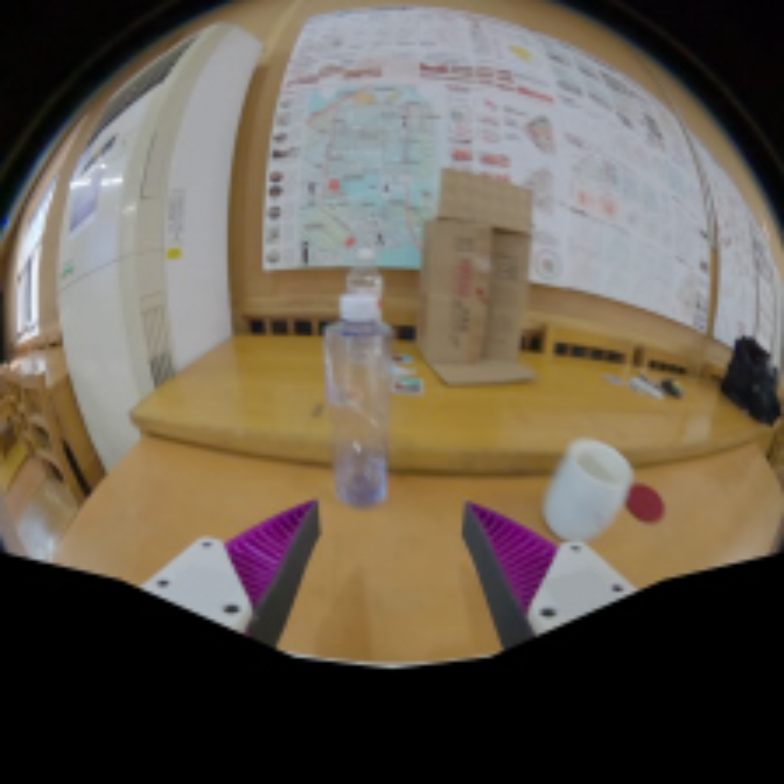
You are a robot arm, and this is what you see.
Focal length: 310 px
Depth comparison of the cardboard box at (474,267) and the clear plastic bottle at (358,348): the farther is the cardboard box.
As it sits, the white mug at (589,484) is 10 cm tall.
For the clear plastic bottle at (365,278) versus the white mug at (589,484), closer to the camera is the white mug.
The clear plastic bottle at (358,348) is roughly 6 cm across.
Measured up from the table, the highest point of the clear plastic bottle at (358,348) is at 22 cm.
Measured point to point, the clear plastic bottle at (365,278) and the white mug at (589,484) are 50 cm apart.
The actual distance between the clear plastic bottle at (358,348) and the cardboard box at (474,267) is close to 39 cm.
